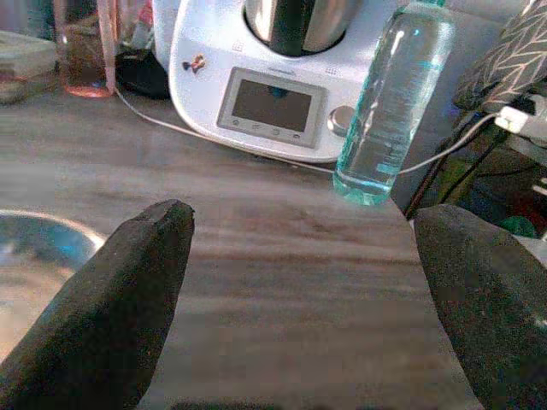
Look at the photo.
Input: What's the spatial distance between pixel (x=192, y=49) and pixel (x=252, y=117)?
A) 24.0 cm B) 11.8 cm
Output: B
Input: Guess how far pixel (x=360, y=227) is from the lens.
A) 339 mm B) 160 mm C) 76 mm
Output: A
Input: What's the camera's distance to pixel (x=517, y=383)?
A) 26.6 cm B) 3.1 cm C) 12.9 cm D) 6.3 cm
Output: D
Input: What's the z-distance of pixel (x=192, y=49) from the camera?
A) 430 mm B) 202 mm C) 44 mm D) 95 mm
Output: A
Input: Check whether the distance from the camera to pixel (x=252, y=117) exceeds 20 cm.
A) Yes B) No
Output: A
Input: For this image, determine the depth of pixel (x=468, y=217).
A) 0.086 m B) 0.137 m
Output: A
